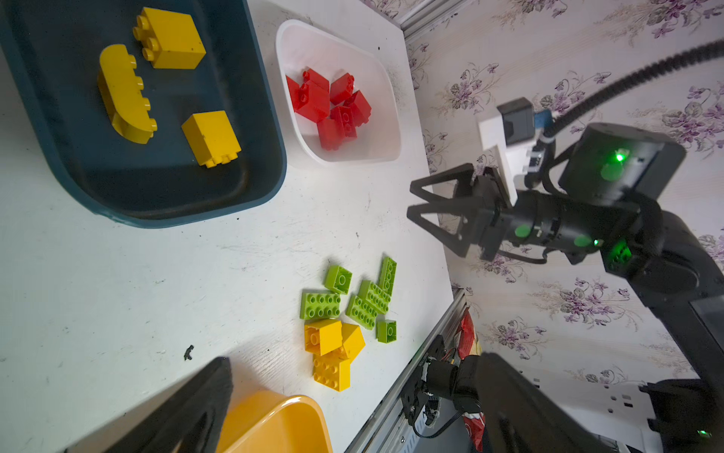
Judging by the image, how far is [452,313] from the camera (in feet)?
2.27

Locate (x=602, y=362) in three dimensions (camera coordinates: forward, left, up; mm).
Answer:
(630, -609, -324)

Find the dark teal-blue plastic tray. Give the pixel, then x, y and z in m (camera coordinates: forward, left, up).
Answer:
(164, 176), at (0.235, 0.179, 0.040)

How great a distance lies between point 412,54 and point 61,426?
0.89m

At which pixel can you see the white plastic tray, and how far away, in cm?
[376,78], 44.6 cm

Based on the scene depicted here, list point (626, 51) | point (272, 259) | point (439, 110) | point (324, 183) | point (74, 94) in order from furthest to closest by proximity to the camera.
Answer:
point (439, 110)
point (626, 51)
point (324, 183)
point (272, 259)
point (74, 94)

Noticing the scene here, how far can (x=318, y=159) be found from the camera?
0.30 meters

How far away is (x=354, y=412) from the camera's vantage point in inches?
15.37

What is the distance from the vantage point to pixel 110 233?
0.673 feet

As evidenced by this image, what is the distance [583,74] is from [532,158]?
1.619 ft

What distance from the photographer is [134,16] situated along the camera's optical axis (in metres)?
0.23

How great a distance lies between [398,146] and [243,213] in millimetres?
286

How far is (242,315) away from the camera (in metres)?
0.28

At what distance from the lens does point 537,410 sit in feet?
0.22

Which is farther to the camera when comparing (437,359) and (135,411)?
(437,359)

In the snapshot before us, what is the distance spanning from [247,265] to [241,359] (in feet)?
0.30

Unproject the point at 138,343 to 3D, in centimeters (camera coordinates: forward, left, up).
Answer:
(21.2, 18.3, -9.4)

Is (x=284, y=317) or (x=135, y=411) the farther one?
(x=284, y=317)

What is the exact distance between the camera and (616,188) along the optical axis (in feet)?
0.77
